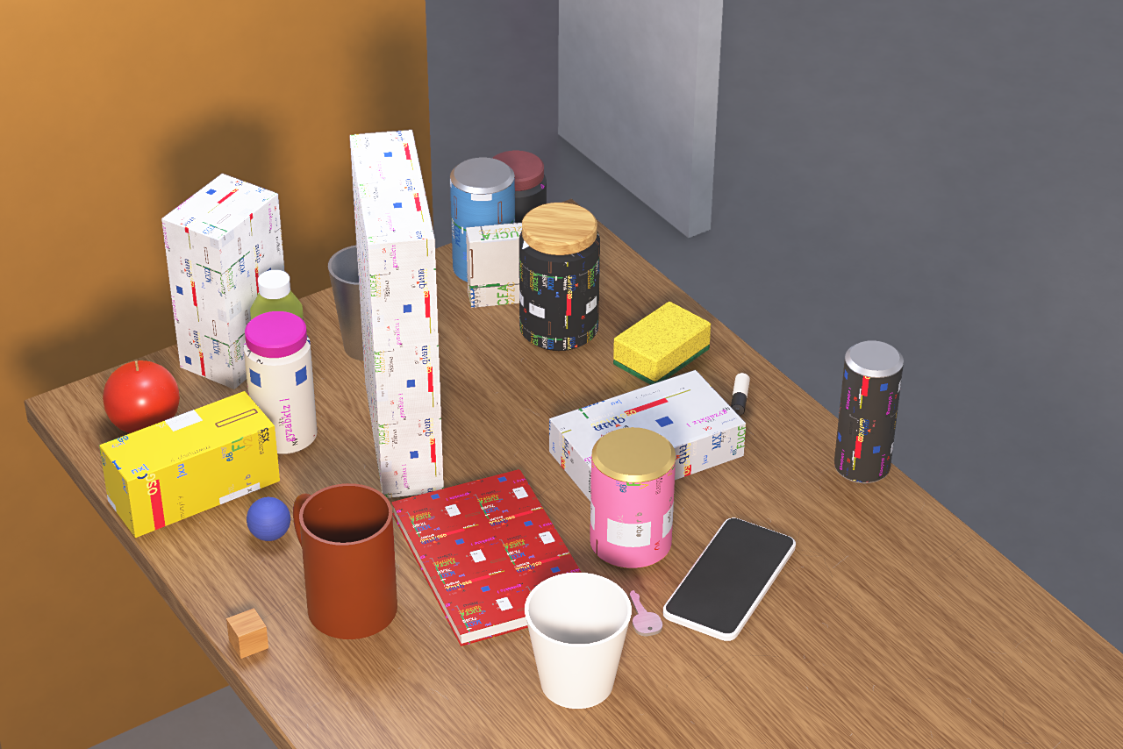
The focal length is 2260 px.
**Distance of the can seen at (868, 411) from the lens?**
About 2.06 m

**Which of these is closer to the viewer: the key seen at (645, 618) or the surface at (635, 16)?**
The key seen at (645, 618)

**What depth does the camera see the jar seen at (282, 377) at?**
About 2.08 m

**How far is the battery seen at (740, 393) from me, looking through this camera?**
About 2.20 m

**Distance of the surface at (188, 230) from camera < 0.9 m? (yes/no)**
No

